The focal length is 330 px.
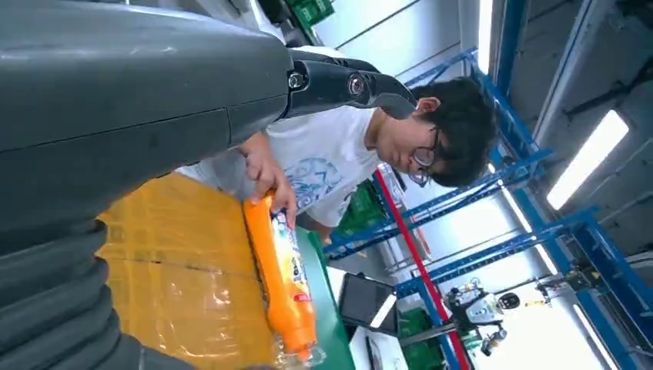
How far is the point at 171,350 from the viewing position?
0.337 meters

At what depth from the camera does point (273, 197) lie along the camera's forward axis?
545 millimetres

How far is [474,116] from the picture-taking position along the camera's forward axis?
1.974 feet

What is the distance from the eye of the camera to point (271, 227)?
52.2cm

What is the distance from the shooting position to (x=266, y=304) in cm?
52.0

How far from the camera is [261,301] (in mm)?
512

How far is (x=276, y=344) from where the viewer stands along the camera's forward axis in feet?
1.634

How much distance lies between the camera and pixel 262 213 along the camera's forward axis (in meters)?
0.529

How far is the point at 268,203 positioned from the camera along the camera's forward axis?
0.534 metres
